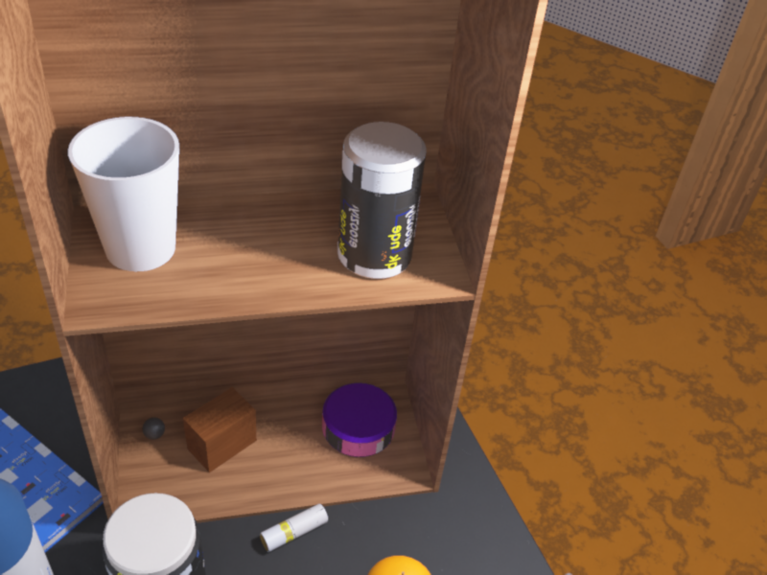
the camera and the battery at <293, 527> less than 120 cm apart? Reply YES or NO.
YES
I'd like the distance from the camera to the block at <220, 429>. Report lengths in cm.
about 92.6 cm
Quick one: the cup at <129, 202> or the jar at <152, 539>, which is farther out from the camera?
the jar
